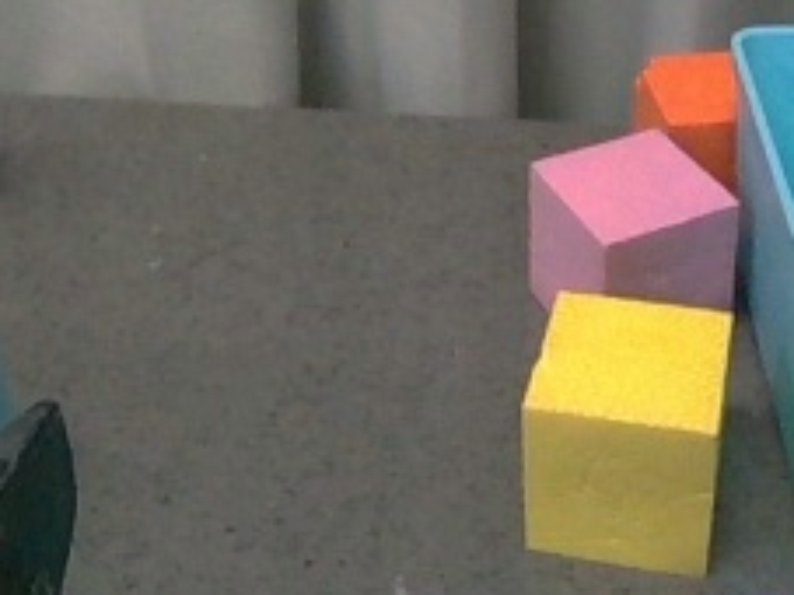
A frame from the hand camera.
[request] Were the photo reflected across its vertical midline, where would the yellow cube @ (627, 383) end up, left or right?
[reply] left
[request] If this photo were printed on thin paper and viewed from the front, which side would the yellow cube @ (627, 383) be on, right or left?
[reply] right
